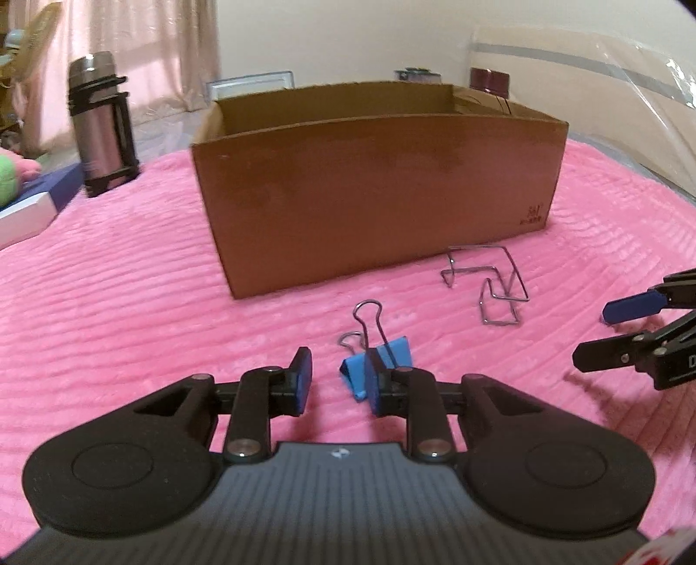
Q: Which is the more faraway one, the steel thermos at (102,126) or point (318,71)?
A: point (318,71)
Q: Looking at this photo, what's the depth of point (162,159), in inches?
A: roughly 23.0 in
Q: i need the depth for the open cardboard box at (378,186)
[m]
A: roughly 0.221 m
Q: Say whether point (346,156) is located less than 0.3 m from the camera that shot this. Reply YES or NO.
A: YES
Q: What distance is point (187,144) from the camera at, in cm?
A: roughly 72.6 cm
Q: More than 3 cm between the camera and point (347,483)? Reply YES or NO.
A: YES
